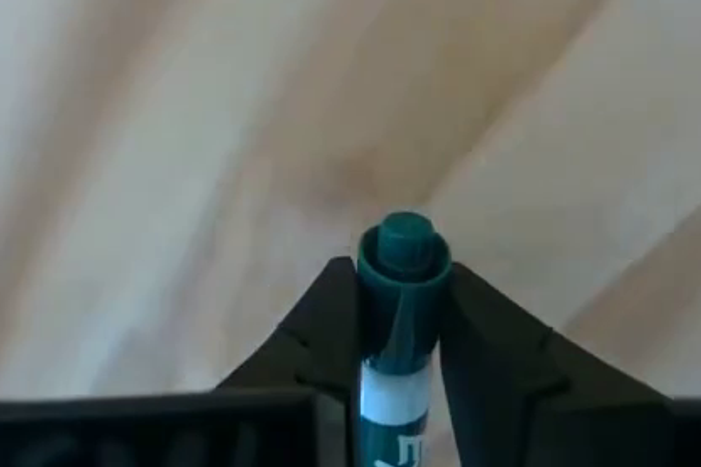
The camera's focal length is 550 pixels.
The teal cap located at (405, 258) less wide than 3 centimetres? yes
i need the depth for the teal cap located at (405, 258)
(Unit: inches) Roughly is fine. 3
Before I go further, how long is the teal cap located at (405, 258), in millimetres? 28
